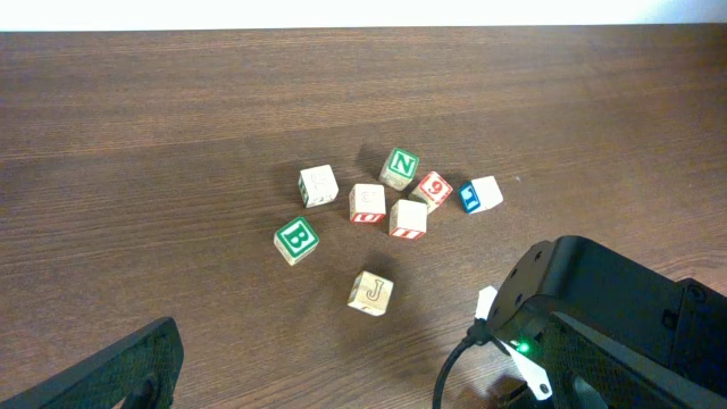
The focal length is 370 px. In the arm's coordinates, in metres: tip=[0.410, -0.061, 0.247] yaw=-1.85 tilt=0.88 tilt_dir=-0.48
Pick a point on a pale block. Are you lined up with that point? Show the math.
Pale block: at (369, 295)
Where the gripper would land if lowered vertically: (294, 354)
Offset right in the image ≈ 0.062 m
Offset up in the image ≈ 0.050 m
Image right, in the arm's axes = (cos(yaw), sin(yaw)) = (cos(-1.85), sin(-1.85)) = (-0.276, -0.961)
Image up, in the arm's axes = (-sin(yaw), cos(yaw)) = (0.961, -0.276)
Move = offset right × image right + offset up × image up = 0.062 × (-0.276, -0.961) + 0.050 × (0.961, -0.276) = (0.031, -0.073) m
Goal = tip + move = (0.410, -0.061) + (0.031, -0.073) = (0.441, -0.134) m
Distance to move = √(0.031² + (-0.073)²) = 0.079 m
Lined up (within 0.02 m)? 0.079 ≥ 0.02, so no
